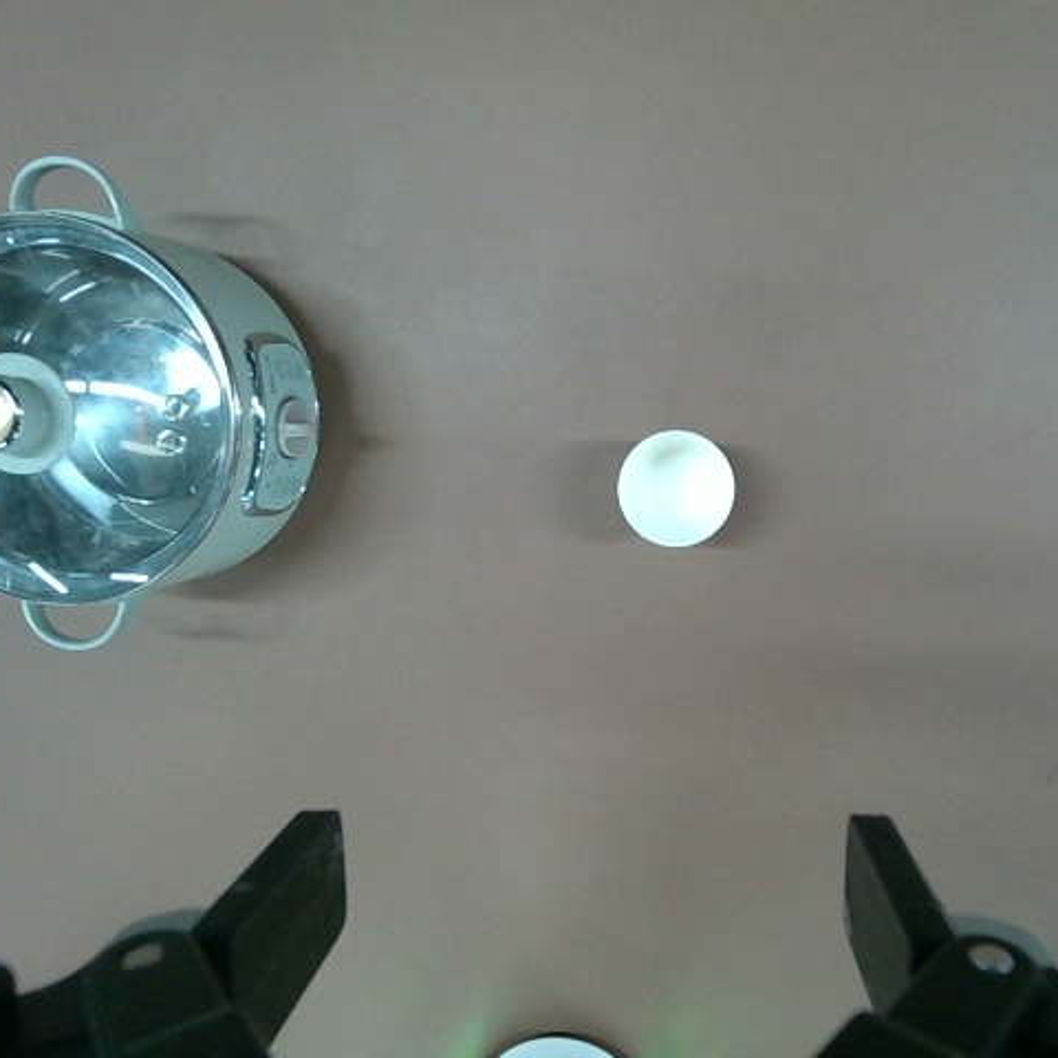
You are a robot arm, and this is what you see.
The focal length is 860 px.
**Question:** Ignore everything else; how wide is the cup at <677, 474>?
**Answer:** 7.7 centimeters.

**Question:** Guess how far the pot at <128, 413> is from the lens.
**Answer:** 59.4 centimeters.

